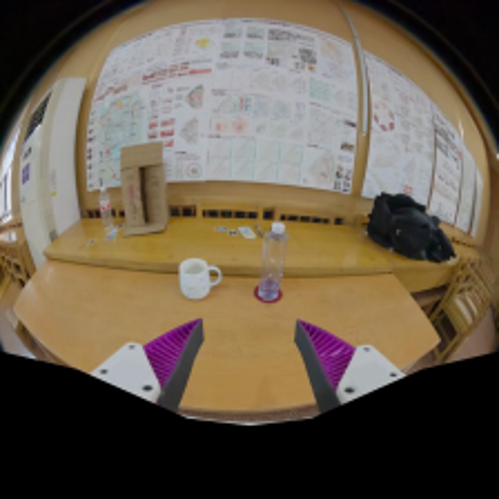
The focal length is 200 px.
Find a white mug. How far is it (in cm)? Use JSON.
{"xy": [188, 277], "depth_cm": 50.3}
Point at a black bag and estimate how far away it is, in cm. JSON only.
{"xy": [397, 221], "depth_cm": 73.9}
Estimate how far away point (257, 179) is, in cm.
98.0
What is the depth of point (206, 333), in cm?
45.4
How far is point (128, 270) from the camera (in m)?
0.629
